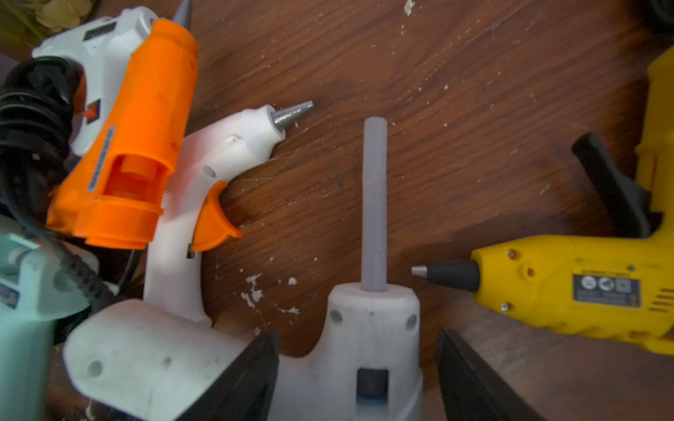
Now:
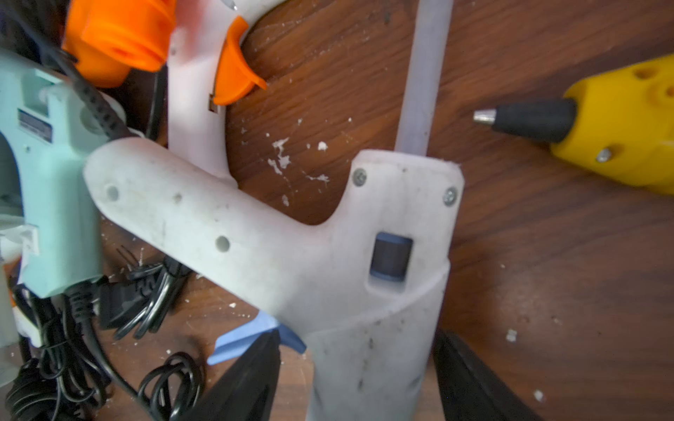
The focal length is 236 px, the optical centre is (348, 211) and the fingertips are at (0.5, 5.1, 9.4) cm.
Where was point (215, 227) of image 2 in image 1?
[205, 386]
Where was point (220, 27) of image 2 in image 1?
[202, 191]
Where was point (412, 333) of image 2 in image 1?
out of view
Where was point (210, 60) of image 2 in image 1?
[191, 217]
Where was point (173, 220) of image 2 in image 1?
[161, 387]
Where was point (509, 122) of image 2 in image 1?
[438, 276]
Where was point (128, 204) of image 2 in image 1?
[112, 378]
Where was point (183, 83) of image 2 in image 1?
[165, 238]
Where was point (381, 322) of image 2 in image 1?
out of view
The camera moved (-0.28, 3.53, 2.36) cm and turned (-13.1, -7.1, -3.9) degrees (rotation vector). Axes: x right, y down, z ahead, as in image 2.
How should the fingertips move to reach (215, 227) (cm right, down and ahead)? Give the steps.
Match in image 1: (205, 386)
Lens distortion: small, but non-square pixels can throw off triangulation
Depth by eye ~ 8.8 cm
Right of the camera = (x - centre x) * depth / focal length = (215 - 348) * 8.8 / 236 = -5.0 cm
Down from the camera = (y - centre y) * depth / focal length = (227 - 211) * 8.8 / 236 = 0.6 cm
Offset = (right, down, depth) - fingertips = (-5.0, 0.6, 8.8) - (0.5, 5.1, 9.4) = (-5.5, -4.5, -0.6) cm
If I closed now, would that point be between the fingertips? no
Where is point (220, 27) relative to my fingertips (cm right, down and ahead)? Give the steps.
Match in image 1: (202, 191)
Lens distortion: small, but non-square pixels can throw off triangulation
Depth by eye ~ 11.9 cm
Right of the camera ~ -6.5 cm
Down from the camera ~ -8.7 cm
Offset = (right, down, depth) - fingertips = (-6.5, -8.7, 11.9) - (0.5, 5.1, 9.4) = (-7.0, -13.8, 2.5) cm
If I closed now, would that point be between the fingertips? no
